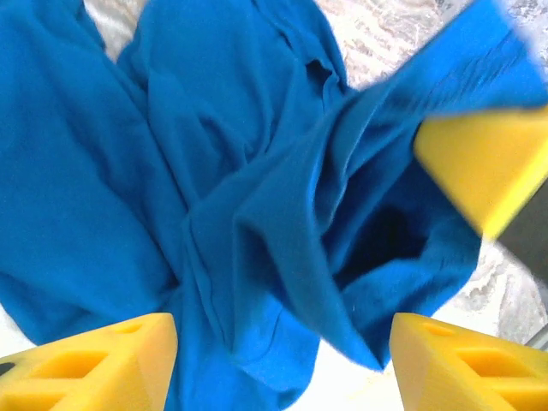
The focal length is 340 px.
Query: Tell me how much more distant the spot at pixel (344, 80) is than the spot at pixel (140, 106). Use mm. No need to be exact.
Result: 146mm.
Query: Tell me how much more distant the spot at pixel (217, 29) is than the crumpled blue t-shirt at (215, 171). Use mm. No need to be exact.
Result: 57mm.
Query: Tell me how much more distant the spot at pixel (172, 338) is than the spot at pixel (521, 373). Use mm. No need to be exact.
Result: 29mm.
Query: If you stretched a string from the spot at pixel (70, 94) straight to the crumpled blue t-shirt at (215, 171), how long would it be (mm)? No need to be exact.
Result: 111mm.
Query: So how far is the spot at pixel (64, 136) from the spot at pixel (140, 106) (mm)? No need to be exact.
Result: 55mm.
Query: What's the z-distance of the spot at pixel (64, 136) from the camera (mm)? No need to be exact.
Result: 215mm.
